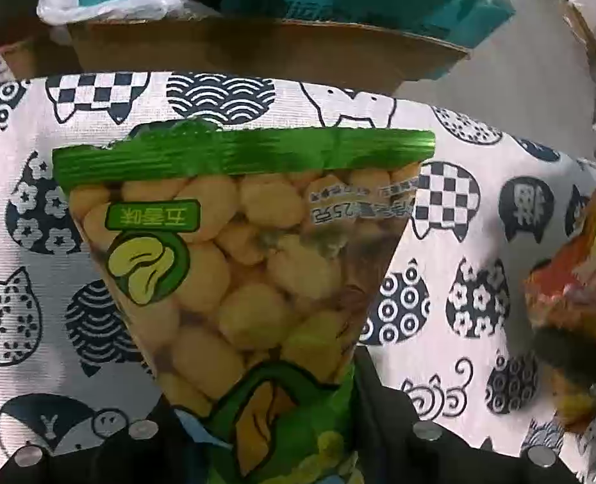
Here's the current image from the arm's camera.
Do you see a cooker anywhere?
No.
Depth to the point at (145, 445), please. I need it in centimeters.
Around 7.2cm.
